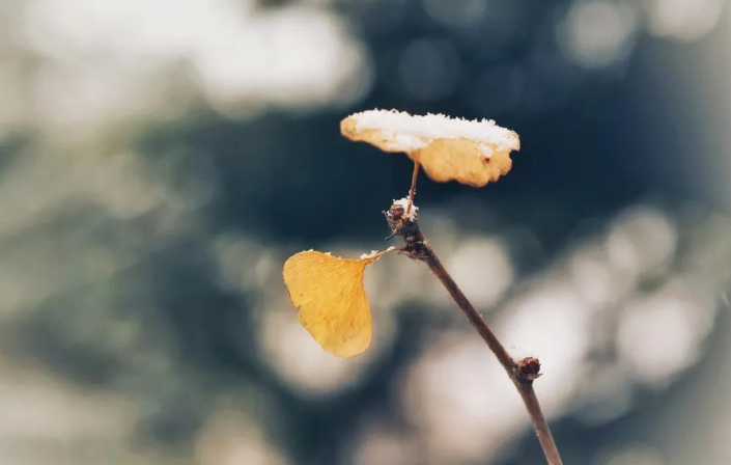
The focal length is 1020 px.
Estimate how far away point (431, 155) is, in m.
0.279
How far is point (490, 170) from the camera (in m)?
0.294
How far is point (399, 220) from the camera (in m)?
0.296
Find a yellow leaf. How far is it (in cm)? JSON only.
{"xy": [440, 143], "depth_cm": 28.0}
